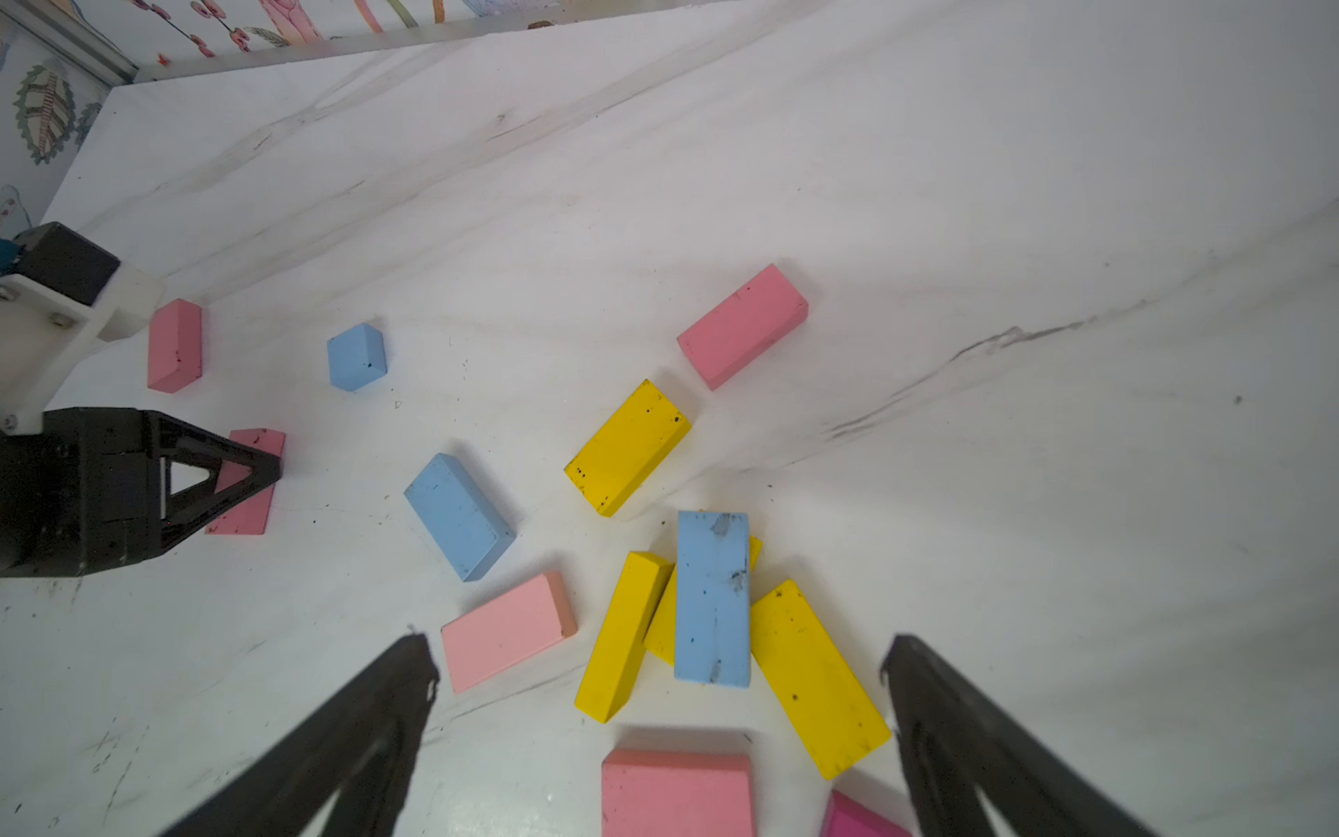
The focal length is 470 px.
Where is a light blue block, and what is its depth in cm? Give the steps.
Location: (471, 533)
Endpoints: (422, 470), (493, 563)
Span in pixels = sqrt((493 - 422)^2 + (563 - 470)^2) = 117 px
True span: about 6.3 cm
Depth = focal length * true span / span in pixels = 470 * 6.3 / 117 = 25.3 cm
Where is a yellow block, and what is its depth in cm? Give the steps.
Location: (648, 425)
Endpoints: (584, 496), (670, 401)
Span in pixels = sqrt((670 - 584)^2 + (496 - 401)^2) = 128 px
True span: about 6.0 cm
Depth = focal length * true span / span in pixels = 470 * 6.0 / 128 = 22.0 cm
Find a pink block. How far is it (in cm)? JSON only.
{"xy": [523, 623], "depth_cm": 21.9}
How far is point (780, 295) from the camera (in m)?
0.230
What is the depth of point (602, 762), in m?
0.195
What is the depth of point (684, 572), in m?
0.192
